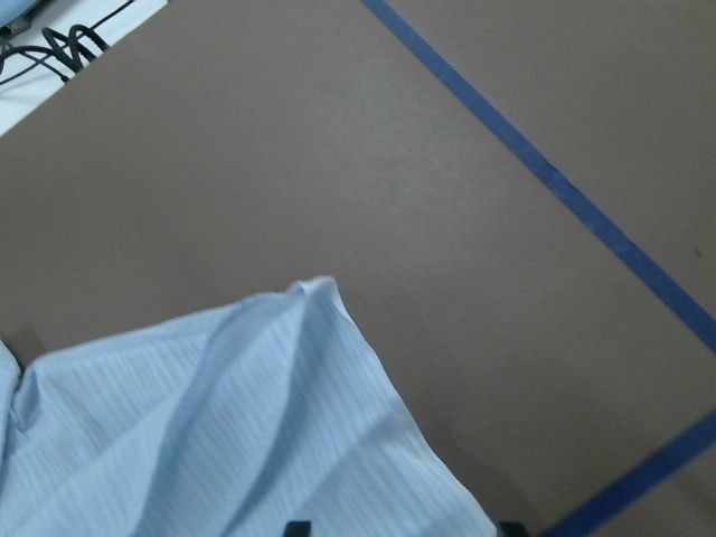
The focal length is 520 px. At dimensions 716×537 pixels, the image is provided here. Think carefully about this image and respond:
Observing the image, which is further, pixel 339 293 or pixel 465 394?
pixel 339 293

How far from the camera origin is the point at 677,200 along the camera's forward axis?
0.24m

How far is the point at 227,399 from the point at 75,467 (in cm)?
9.4

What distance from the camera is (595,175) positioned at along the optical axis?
25.0cm

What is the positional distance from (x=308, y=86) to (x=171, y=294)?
0.480 ft

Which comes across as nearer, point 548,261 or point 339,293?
point 548,261

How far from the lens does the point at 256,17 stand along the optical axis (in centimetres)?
33.9

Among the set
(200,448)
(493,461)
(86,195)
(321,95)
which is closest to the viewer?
(493,461)

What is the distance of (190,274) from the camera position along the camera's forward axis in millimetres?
292

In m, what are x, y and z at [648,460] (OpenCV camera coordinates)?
(0.117, 0.078, 0.209)

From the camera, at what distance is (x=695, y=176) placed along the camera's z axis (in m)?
0.24

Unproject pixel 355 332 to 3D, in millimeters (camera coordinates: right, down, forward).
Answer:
(-2, 32, 254)

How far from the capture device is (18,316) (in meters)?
0.32

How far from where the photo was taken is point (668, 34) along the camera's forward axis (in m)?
0.26

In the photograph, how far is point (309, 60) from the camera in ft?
1.04

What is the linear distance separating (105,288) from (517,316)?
0.23m

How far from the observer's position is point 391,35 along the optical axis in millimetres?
307

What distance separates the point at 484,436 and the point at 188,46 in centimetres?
30.4

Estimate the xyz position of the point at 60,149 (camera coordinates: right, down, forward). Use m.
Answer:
(-0.201, -0.079, 0.349)

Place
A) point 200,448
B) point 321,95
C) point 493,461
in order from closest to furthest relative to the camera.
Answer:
point 493,461, point 200,448, point 321,95

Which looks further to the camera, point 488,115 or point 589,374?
point 488,115

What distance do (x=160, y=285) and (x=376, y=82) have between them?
0.559 feet

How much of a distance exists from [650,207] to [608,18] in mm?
110
